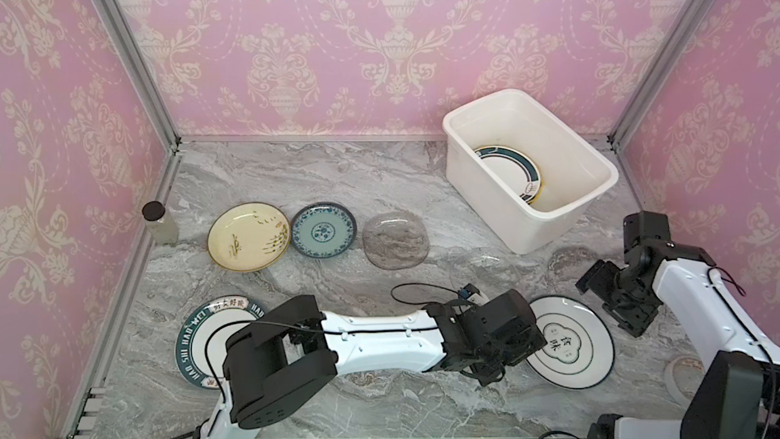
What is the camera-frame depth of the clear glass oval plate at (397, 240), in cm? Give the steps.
Physical size ≈ 15.3 cm
Opposite edges: (363, 240), (431, 240)
Apparent size = 431 − 363 = 68 px
Focal length ≈ 470 px
Distance from the camera = focal length × physical size / apparent size = 470 × 15.3 / 68 = 105.8 cm
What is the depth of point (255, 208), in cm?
106.5
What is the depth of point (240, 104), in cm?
118.9
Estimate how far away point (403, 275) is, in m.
0.984
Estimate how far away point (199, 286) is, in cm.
97.3
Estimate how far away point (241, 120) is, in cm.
123.3
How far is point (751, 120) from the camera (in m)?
0.850
